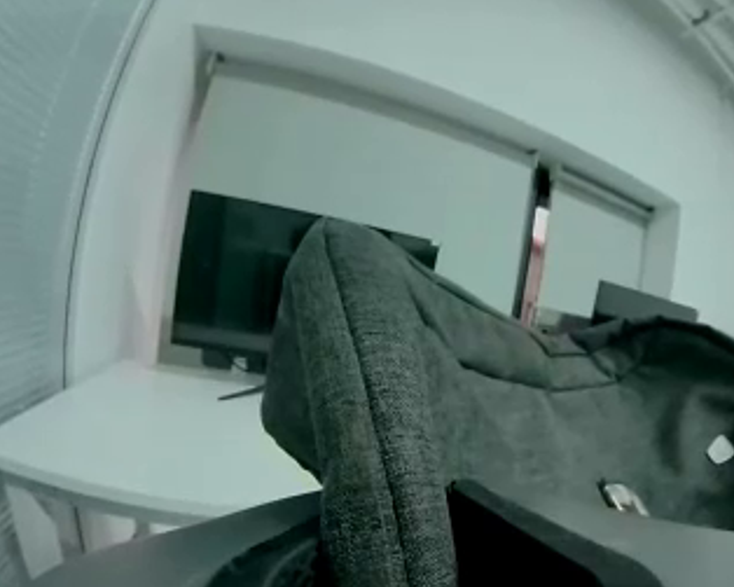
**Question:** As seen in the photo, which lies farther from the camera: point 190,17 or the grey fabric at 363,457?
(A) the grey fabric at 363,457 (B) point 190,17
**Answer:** B

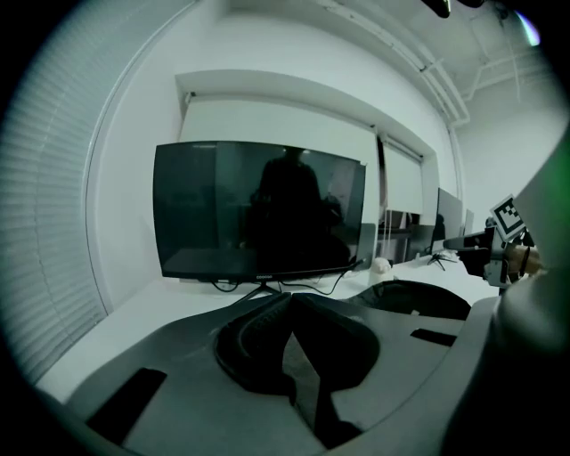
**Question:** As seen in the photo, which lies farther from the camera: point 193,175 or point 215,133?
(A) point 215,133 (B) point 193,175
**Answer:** A

